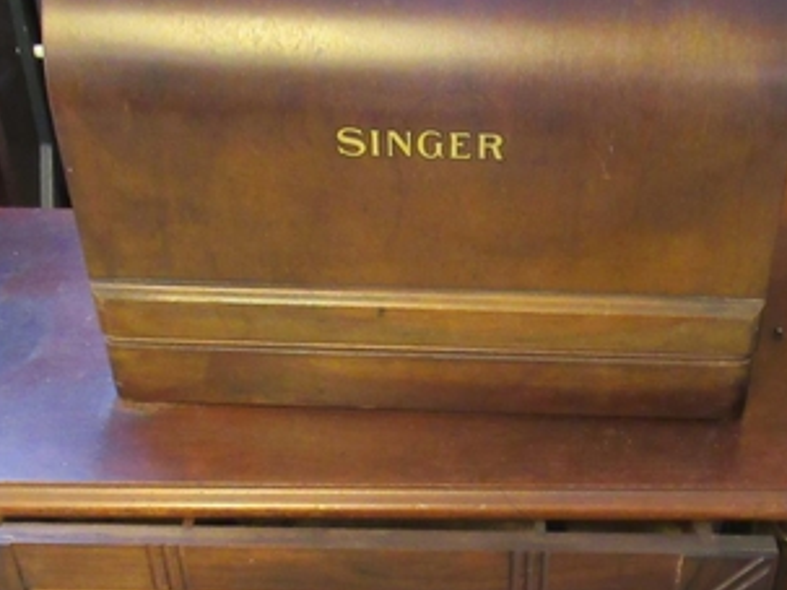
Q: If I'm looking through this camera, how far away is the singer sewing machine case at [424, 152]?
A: Roughly 1.205 metres.
